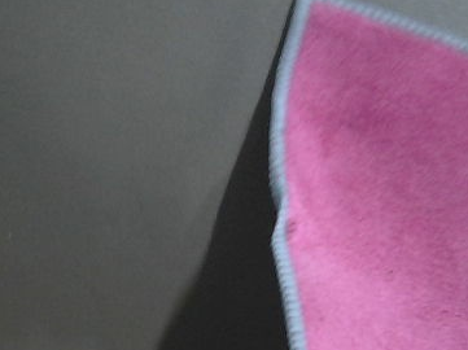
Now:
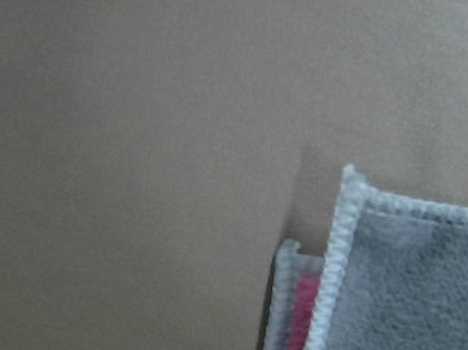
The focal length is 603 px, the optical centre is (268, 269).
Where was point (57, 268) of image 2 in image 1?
[118, 62]
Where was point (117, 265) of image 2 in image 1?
[156, 63]
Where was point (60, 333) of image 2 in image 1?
[119, 104]
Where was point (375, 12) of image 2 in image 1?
out of view
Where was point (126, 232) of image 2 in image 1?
[162, 42]
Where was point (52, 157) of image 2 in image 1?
out of view
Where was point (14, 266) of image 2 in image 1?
[90, 58]
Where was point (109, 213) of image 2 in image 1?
[151, 28]
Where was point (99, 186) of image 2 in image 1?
[145, 10]
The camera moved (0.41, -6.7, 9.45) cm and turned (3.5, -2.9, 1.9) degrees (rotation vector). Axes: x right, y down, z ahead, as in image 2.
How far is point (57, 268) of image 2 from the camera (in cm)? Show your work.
Match in image 1: (118, 62)
Lens distortion: small
Without the rotation = (118, 62) rotated by (-3.5, 2.9, -1.9) degrees = (147, 109)
Disparity in y = 109 - 268 = -159 px
Pixels from centre = 109 - 269 = -160 px
Depth = (focal length · move down - pixels from centre · move ahead) / disparity = (603 · (-6.7) - (-160) · 9.45) / (-159) = (-4040.1 - (-1512)) / (-159) = -2528.1 / (-159) = 15.9 cm
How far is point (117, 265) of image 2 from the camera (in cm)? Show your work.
Match in image 1: (156, 63)
Lens distortion: small
Without the rotation = (156, 63) rotated by (-3.5, 2.9, -1.9) degrees = (183, 108)
Disparity in y = 108 - 265 = -157 px
Pixels from centre = 108 - 269 = -161 px
Depth = (focal length · move down - pixels from centre · move ahead) / disparity = (603 · (-6.7) - (-161) · 9.45) / (-157) = (-4040.1 - (-1521.45)) / (-157) = -2518.65 / (-157) = 16.0 cm
